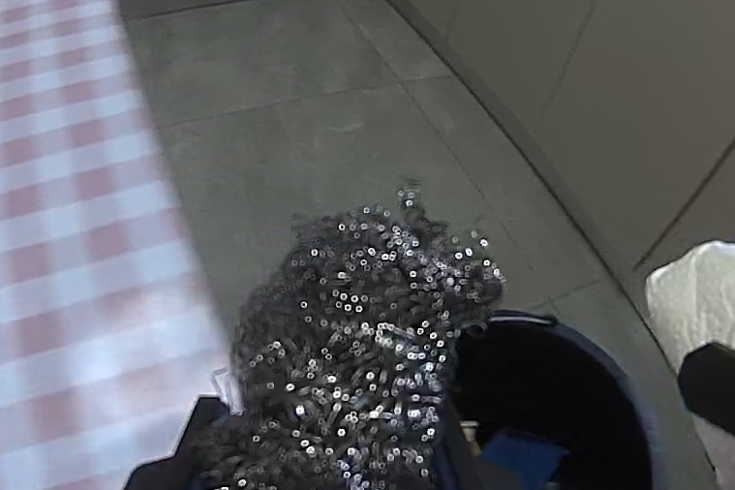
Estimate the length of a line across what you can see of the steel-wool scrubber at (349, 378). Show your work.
Actual size ≈ 3.9 cm
Edge pixels: (234, 336), (442, 412)
Apparent size = √((442 − 234)² + (412 − 336)²) = 221 px
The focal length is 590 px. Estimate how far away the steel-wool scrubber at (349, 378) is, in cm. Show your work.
Depth = focal length × actual size ÷ apparent size = 590 × 3.9 ÷ 221 = 10.4 cm
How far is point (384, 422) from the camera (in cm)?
9.5
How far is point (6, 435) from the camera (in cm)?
15.5
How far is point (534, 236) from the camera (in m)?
1.388
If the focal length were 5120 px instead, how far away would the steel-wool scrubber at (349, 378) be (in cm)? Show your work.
Depth = focal length × actual size ÷ apparent size = 5120 × 3.9 ÷ 221 = 90.4 cm
